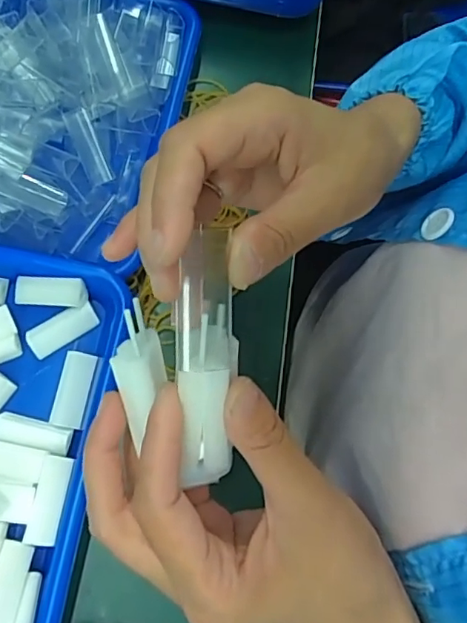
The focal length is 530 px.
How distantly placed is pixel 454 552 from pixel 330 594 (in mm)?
62

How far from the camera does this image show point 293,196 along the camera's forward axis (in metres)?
0.201

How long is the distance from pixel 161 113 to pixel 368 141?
226 millimetres

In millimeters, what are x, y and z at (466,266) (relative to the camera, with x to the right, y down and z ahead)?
(113, -27, 267)

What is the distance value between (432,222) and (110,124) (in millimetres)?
225

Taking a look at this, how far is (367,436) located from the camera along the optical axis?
12.25 inches

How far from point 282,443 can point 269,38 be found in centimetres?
35.9

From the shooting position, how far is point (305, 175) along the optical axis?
7.98 inches

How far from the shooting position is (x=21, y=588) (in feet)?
1.016

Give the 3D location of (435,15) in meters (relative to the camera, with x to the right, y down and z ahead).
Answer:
(0.300, -0.447, 0.740)

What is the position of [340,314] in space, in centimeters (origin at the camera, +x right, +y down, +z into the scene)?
(7.6, -0.4, 39.5)

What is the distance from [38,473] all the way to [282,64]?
1.233ft

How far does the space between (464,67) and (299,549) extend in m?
0.248

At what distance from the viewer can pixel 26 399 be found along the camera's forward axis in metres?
0.347

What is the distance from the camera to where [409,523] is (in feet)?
0.890

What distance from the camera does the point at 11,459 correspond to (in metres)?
0.326

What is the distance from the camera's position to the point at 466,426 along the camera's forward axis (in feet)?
0.827

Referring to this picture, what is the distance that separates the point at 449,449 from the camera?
257mm
